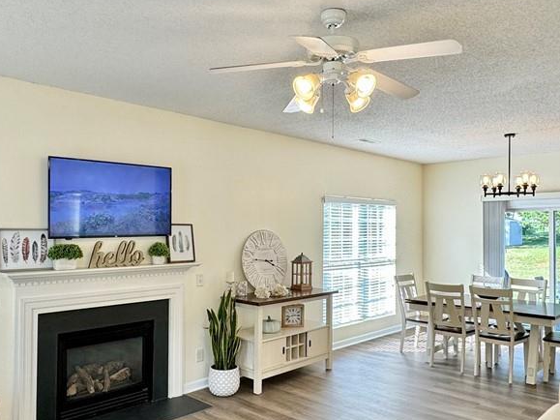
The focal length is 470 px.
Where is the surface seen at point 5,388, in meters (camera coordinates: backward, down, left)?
(-3.39, 1.31, 2.00)

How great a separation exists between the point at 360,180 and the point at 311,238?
1.33m

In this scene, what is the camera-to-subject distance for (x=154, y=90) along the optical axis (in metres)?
3.71

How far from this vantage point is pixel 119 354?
406cm

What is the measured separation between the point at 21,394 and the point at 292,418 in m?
2.09

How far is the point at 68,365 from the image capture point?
3.73 metres

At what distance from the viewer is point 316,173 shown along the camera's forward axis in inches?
235

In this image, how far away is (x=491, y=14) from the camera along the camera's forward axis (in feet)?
7.79

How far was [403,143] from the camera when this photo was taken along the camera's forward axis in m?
5.94

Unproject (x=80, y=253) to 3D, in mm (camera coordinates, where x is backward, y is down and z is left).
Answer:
(-3647, 340, 1552)

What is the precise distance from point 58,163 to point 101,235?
66 cm

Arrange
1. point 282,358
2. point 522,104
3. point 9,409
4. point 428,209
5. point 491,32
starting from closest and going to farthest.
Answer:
point 491,32
point 9,409
point 522,104
point 282,358
point 428,209

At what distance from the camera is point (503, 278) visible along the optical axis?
6.71 metres

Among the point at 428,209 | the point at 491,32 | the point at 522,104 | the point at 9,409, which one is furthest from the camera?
the point at 428,209

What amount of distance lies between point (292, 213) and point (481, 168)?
3.44 meters

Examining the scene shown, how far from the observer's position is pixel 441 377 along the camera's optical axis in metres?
4.96

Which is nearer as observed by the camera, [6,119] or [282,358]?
[6,119]

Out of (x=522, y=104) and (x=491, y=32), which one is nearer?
(x=491, y=32)

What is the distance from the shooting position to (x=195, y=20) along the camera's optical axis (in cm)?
246

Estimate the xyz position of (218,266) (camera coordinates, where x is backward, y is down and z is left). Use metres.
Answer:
(-4.76, 0.58, 0.63)

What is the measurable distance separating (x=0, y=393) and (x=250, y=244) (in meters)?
2.58

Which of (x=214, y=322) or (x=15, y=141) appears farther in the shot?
(x=214, y=322)

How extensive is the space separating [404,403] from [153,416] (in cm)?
222
